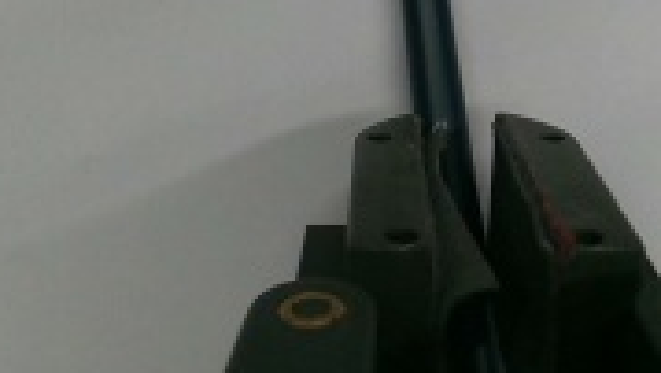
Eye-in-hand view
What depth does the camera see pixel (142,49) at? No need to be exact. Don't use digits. One hundred thirteen millimetres
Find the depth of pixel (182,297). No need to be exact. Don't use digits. One hundred eleven millimetres
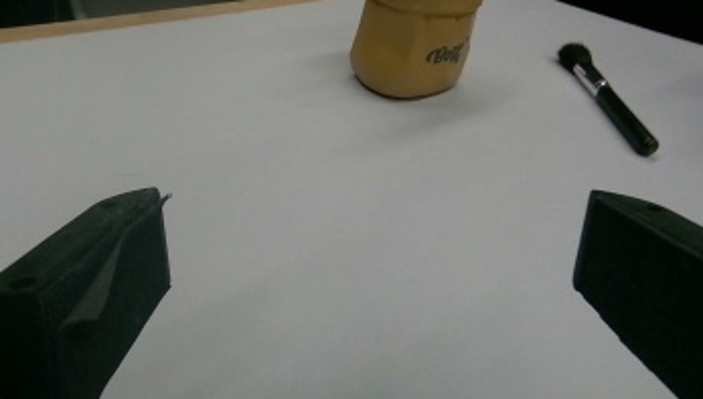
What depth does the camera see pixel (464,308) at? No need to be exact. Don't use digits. One hundred seventy-seven millimetres
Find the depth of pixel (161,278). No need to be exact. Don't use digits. Eighty-five millimetres
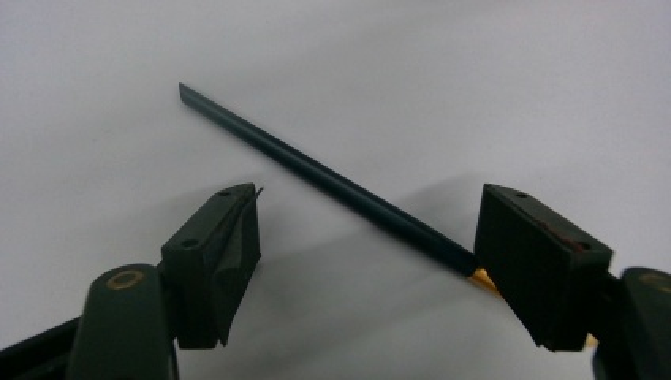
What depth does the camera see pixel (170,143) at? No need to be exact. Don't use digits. One hundred ten millimetres
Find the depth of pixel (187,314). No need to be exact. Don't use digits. Sixty-four millimetres
